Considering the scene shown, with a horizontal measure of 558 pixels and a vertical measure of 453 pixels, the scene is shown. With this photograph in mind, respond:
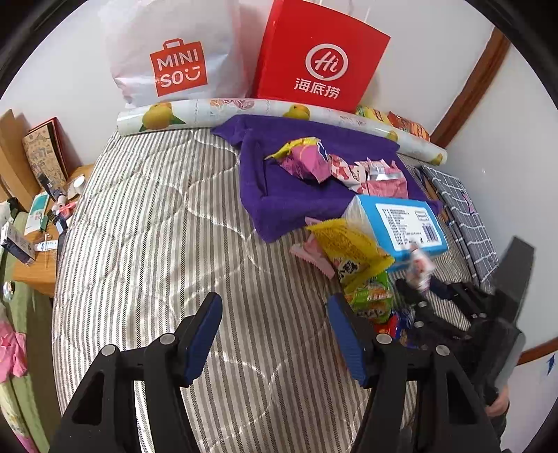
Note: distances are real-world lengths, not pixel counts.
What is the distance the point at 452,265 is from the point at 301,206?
1.098 feet

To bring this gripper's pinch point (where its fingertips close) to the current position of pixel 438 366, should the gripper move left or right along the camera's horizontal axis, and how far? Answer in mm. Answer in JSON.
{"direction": "right", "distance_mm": 60}

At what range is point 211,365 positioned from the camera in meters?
0.167

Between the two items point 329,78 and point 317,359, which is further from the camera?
point 329,78

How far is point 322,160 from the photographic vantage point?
0.844 feet

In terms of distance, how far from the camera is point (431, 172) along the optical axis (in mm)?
403

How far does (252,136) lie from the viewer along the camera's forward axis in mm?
279

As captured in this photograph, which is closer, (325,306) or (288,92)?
(325,306)

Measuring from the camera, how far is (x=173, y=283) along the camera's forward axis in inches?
7.77

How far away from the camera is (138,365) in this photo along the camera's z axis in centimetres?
6.1

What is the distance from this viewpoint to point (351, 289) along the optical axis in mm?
228

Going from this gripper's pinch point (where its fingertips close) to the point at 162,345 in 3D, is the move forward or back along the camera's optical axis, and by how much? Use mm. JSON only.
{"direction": "back", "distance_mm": 63}

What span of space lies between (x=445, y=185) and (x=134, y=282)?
65.3 centimetres

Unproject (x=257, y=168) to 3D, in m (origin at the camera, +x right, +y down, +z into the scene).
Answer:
(-0.023, -0.093, 0.261)

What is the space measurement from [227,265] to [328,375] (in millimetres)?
156

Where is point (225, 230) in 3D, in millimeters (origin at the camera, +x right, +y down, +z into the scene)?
(-58, -14, 243)

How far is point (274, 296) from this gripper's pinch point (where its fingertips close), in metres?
0.087

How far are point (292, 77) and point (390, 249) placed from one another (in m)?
0.353

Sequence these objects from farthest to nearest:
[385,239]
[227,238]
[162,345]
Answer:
[227,238], [385,239], [162,345]

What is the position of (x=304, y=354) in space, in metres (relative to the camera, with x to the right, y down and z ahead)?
(0.029, 0.111, 0.189)

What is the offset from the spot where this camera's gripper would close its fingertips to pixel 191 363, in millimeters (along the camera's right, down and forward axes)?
(-31, 11, -63)

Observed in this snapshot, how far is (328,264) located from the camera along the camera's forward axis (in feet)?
0.730

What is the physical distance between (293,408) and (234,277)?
0.483ft

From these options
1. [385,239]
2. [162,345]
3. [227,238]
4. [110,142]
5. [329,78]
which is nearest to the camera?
[162,345]

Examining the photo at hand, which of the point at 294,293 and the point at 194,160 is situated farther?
the point at 194,160

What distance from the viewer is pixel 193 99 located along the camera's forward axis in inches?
11.34

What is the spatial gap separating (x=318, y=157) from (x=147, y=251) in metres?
0.230
